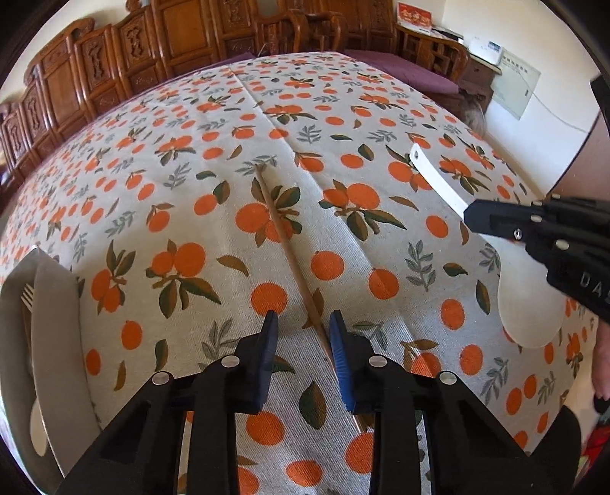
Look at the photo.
nearer the camera, the point at 295,254 or the point at 225,73: point at 295,254
lens-to-chopstick at 284,248 distance (centimeters): 15.2
lens-to-point at 205,75 distance (centimeters): 35.9
the point at 303,176 vs the point at 225,241 closest: point at 225,241
the point at 272,301 observed depth (centimeters): 13.5
